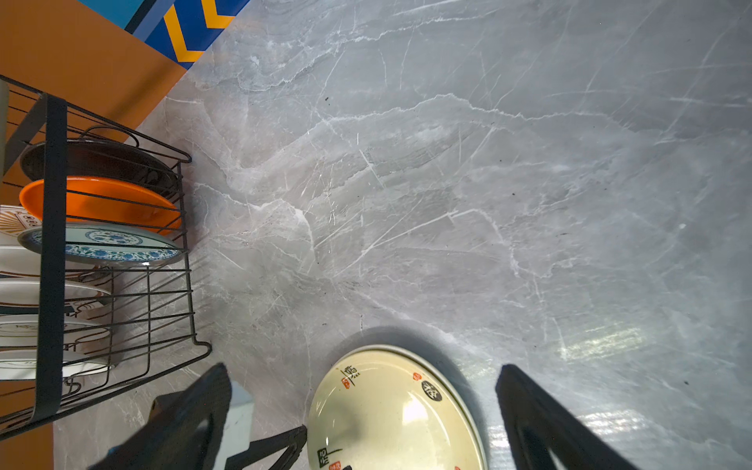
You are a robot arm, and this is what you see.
Query: Should a planner that only sees the left half of the picture be able to grasp the black plate at column 116, row 160?
Result: yes
Query: The orange plate at column 84, row 206 would fall on which page of a book spread, left or right, if the image is printed mirrored?
Result: right
Query: Someone sees this photo directly on a screen. Which half, left or right, should they look at to find the part of the black plate at column 116, row 160?
Result: left
